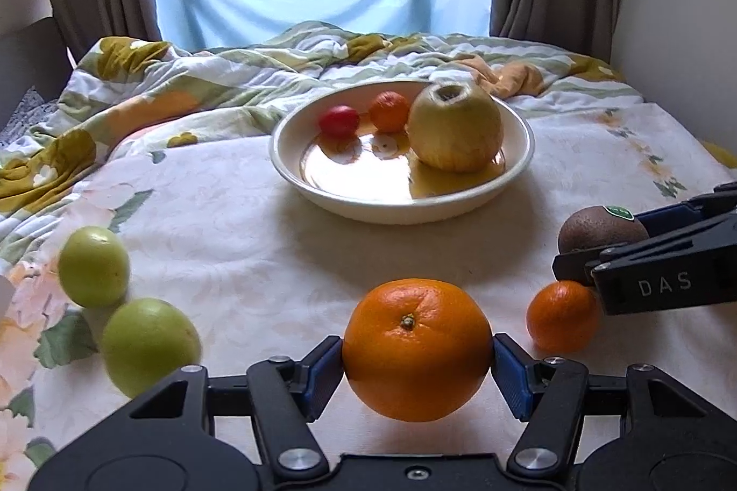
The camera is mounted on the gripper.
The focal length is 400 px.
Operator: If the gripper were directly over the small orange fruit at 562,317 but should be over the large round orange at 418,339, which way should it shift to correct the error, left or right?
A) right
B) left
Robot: B)
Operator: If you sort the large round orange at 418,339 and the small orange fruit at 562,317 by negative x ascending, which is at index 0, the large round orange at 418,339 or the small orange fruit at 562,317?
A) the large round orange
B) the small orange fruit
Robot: B)
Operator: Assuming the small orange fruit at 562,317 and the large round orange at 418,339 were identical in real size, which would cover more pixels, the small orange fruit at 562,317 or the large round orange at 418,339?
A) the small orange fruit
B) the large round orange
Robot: B)
